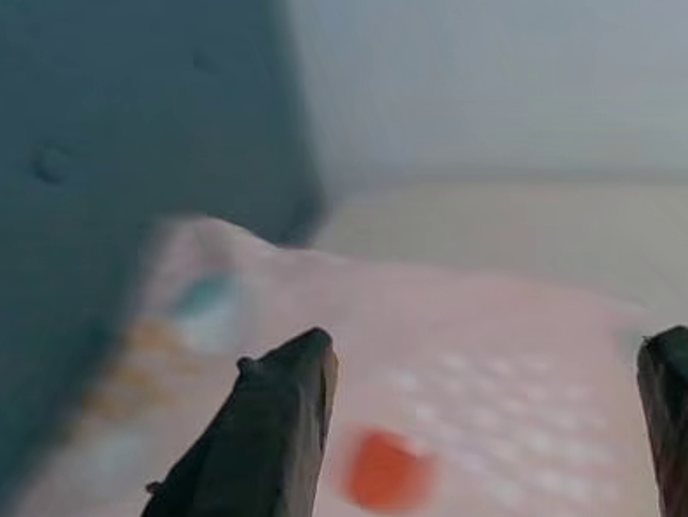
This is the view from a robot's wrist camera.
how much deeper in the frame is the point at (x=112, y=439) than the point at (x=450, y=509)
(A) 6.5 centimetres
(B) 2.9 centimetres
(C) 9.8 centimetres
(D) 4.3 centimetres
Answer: A
